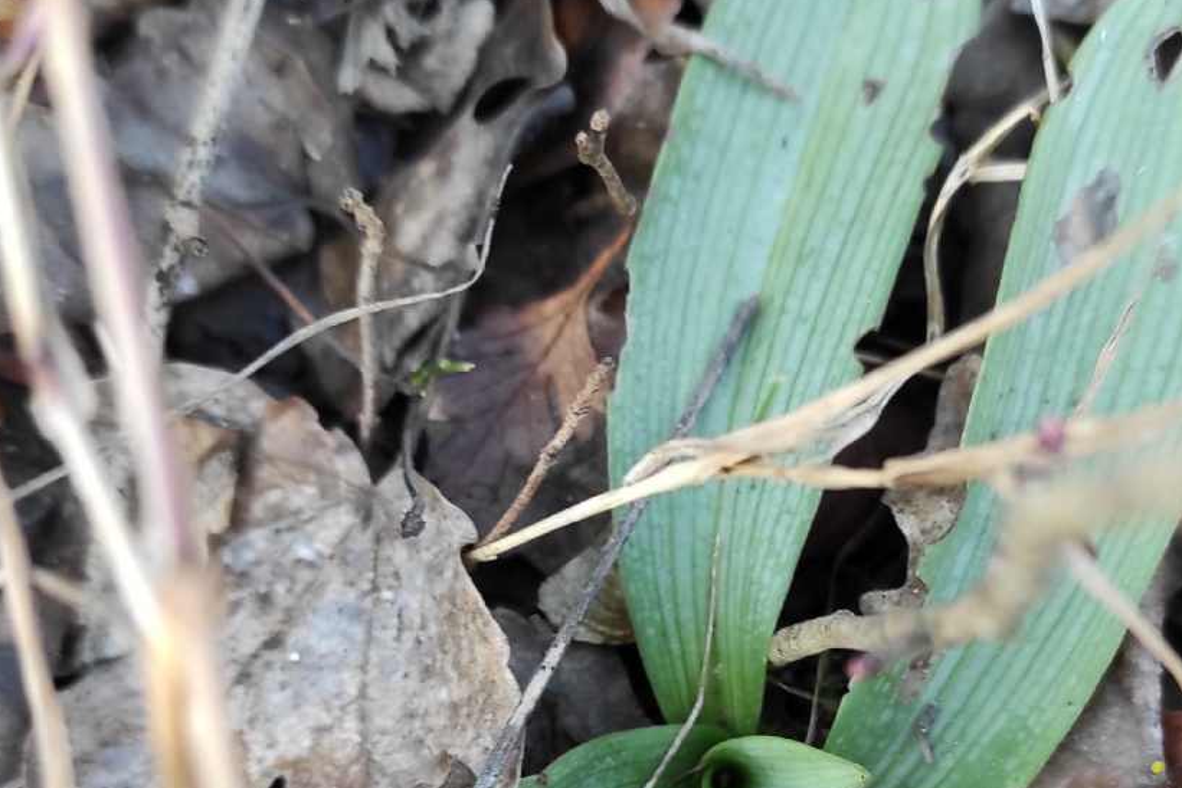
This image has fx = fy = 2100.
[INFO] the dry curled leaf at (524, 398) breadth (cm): 1.5
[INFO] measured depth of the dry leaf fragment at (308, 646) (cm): 17.0
